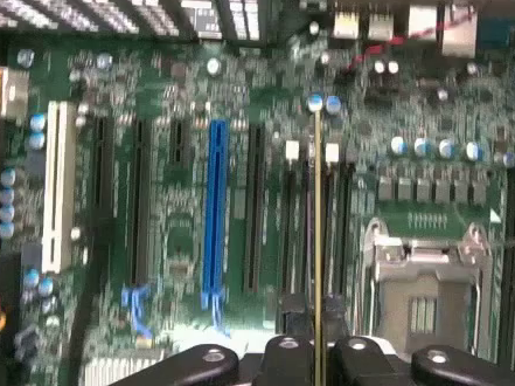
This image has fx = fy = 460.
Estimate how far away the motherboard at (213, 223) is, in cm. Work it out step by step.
True size ≈ 27.4 cm
Opposite edges: (0, 227), (506, 219)
Size in the image = √((506 − 0)² + (227 − 219)²) = 506 px
Distance from the camera = focal length × true size ÷ size in the image = 460 × 27.4 ÷ 506 = 24.9 cm
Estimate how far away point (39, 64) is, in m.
0.247
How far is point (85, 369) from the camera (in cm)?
24.5
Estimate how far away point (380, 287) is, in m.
0.252
